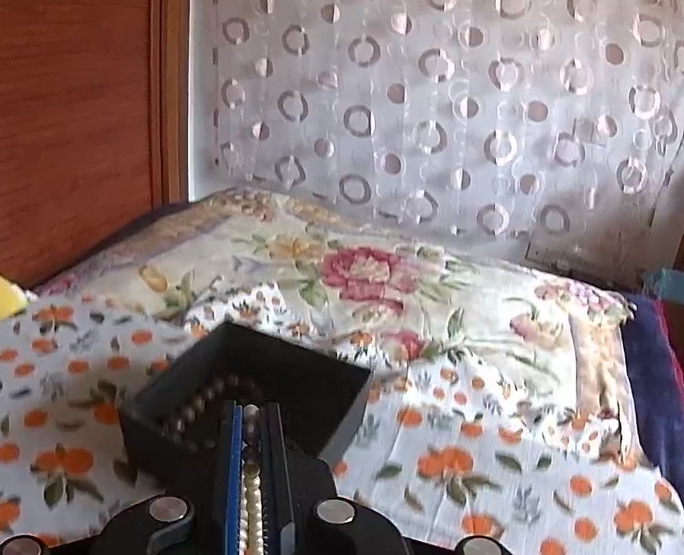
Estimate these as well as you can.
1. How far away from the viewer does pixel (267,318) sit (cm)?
93.5
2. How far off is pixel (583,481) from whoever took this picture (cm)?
31.6
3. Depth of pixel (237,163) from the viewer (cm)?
230.6
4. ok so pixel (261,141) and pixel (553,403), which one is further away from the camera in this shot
pixel (261,141)
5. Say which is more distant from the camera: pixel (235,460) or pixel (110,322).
pixel (110,322)
